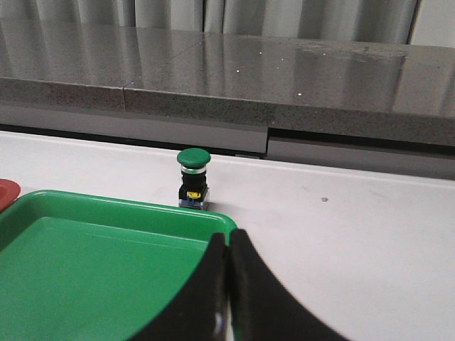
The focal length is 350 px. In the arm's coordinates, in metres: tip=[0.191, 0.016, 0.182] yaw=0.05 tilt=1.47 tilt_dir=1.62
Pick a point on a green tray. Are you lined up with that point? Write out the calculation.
Green tray: at (92, 266)
Going straight down, the gripper lands: below the picture
Offset right in the picture ≈ -0.127 m
Offset up in the picture ≈ 0.174 m
Picture right, in the arm's axes = (cos(yaw), sin(yaw)) = (cos(0.05), sin(0.05)) = (0.999, 0.050)
Picture up, in the arm's axes = (-sin(yaw), cos(yaw)) = (-0.050, 0.999)
Move = offset right × picture right + offset up × picture up = -0.127 × (0.999, 0.050) + 0.174 × (-0.050, 0.999) = (-0.136, 0.167) m
New position = tip + move = (0.191, 0.016) + (-0.136, 0.167) = (0.055, 0.183) m
Length of the move = √((-0.136)² + 0.167²) = 0.215 m
Lined up (within 0.02 m)? 0.215 ≥ 0.02, so no
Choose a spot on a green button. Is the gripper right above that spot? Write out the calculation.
Green button: at (193, 158)
Going straight down, the gripper lands: below the picture
Offset right in the picture ≈ -0.037 m
Offset up in the picture ≈ 0.263 m
Picture right, in the arm's axes = (cos(yaw), sin(yaw)) = (cos(0.05), sin(0.05)) = (0.999, 0.050)
Picture up, in the arm's axes = (-sin(yaw), cos(yaw)) = (-0.050, 0.999)
Move = offset right × picture right + offset up × picture up = -0.037 × (0.999, 0.050) + 0.263 × (-0.050, 0.999) = (-0.050, 0.261) m
New position = tip + move = (0.191, 0.016) + (-0.050, 0.261) = (0.141, 0.277) m
Length of the move = √((-0.050)² + 0.261²) = 0.266 m
Lined up (within 0.02 m)? 0.266 ≥ 0.02, so no
